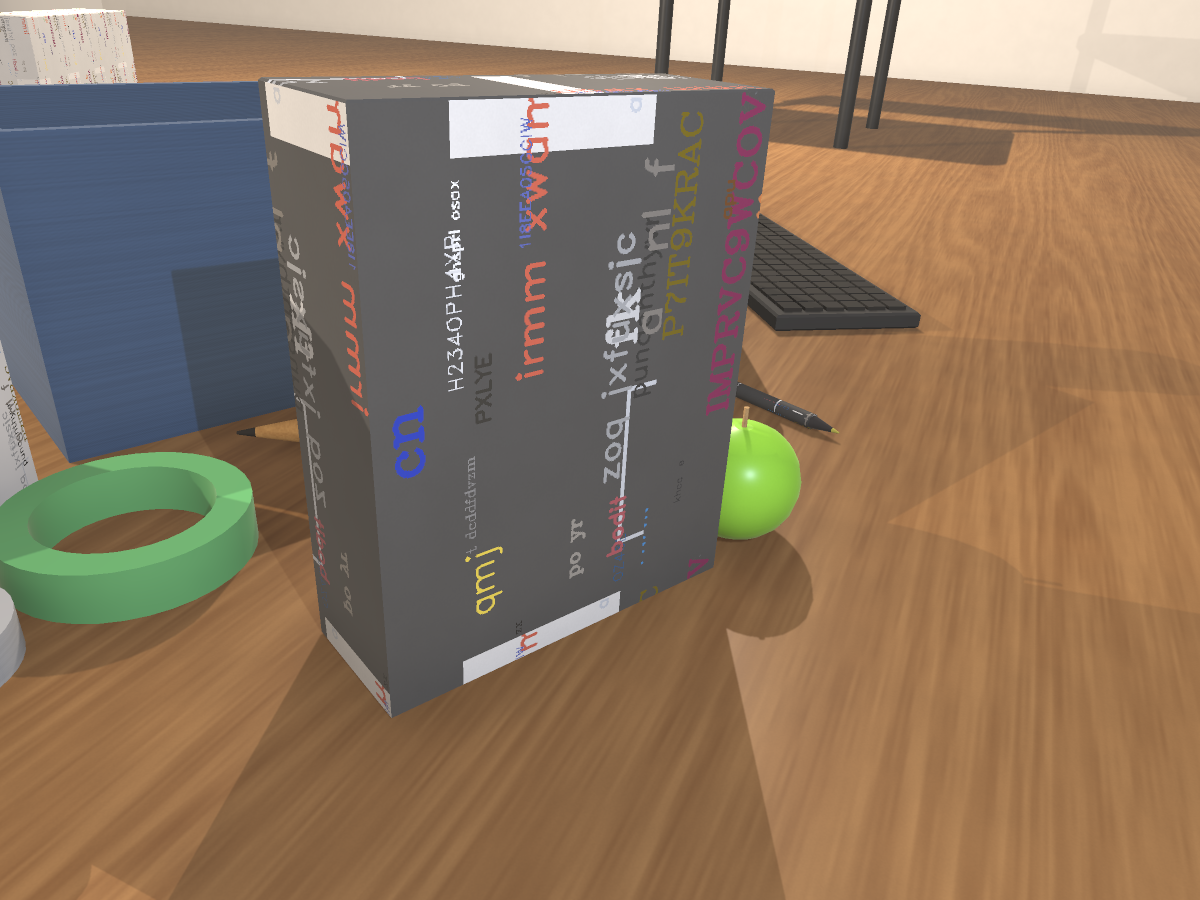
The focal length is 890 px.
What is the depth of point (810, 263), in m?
0.867
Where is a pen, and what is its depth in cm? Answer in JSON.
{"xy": [782, 408], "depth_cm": 57.5}
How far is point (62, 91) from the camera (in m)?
0.577
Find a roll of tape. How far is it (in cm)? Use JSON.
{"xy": [133, 571], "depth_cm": 35.9}
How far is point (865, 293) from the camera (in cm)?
79.2
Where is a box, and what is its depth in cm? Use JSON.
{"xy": [508, 349], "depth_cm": 29.4}
